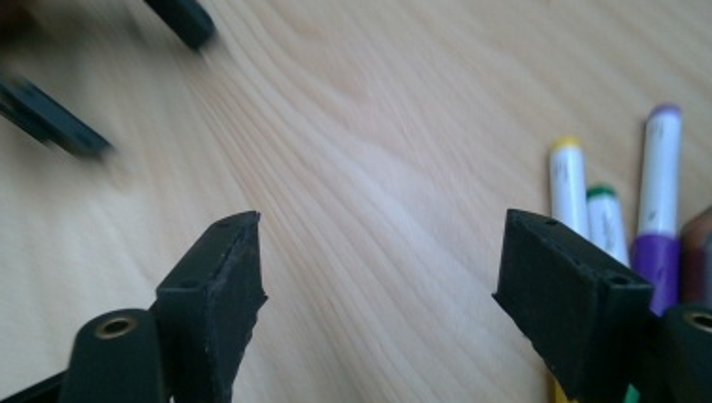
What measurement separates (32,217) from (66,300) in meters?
0.044

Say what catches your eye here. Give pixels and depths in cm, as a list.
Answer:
- yellow-capped marker (567,185): 19.3 cm
- purple marker (658,204): 19.5 cm
- green-capped marker (609,225): 18.4 cm

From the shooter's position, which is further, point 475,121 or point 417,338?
point 475,121

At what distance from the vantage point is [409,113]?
8.77 inches

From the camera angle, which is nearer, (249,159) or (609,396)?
(609,396)

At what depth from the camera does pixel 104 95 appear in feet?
0.684

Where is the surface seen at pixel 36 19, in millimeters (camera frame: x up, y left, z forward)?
(103, 181, 228)

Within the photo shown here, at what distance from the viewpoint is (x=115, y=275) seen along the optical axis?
0.541 ft

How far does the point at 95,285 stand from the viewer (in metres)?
0.162

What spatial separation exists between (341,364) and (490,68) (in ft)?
0.617

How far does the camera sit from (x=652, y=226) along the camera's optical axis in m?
0.189

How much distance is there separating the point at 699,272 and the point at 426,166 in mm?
122

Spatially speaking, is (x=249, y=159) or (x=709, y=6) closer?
(x=249, y=159)

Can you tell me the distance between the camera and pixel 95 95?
208mm

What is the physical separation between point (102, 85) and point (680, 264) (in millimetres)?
290

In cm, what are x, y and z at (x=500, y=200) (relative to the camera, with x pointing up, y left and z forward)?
(0.0, -7.0, 20.2)

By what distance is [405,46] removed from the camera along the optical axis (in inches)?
9.79

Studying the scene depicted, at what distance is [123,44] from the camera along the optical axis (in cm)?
22.6
